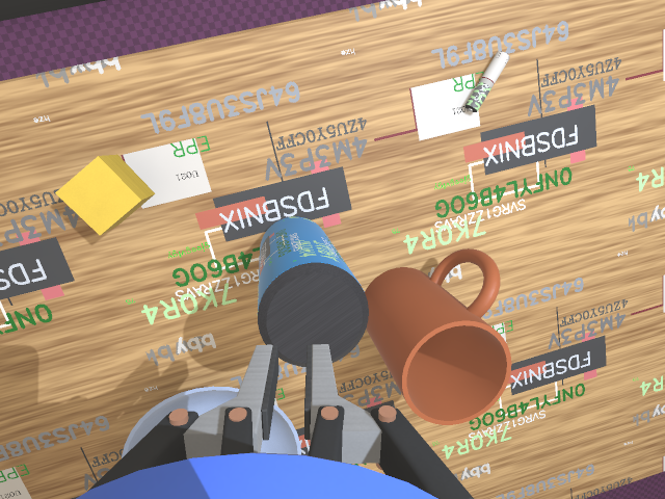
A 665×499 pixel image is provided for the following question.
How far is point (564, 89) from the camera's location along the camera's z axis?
0.323 m

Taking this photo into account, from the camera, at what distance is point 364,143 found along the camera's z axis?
30.9 centimetres

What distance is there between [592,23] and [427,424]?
357mm

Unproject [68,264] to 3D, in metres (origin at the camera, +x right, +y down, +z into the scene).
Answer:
(-0.189, 0.011, 0.296)

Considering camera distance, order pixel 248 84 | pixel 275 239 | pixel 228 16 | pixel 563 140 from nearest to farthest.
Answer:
pixel 275 239 → pixel 248 84 → pixel 563 140 → pixel 228 16

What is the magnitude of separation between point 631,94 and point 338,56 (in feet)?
0.789

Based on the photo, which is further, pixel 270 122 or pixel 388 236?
pixel 388 236

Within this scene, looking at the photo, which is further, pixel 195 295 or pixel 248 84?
pixel 195 295

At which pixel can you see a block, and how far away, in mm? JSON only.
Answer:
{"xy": [105, 192], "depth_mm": 256}

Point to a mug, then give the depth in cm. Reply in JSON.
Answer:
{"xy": [451, 357], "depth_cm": 30.6}

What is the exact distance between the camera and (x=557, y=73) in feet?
1.047

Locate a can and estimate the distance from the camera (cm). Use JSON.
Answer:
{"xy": [307, 293], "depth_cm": 18.8}

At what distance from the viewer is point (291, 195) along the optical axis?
310 mm

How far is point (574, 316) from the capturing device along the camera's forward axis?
37.7 centimetres

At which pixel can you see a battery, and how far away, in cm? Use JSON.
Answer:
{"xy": [487, 81], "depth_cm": 30.2}

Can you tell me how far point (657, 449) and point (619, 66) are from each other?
1.279ft

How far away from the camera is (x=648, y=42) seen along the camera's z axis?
325mm

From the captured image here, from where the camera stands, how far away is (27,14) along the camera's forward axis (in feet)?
3.355

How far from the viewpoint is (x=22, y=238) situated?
28.7cm

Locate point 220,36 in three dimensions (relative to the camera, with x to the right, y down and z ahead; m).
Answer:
(-0.075, -0.142, 0.277)

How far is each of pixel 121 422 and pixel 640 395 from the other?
0.485 m
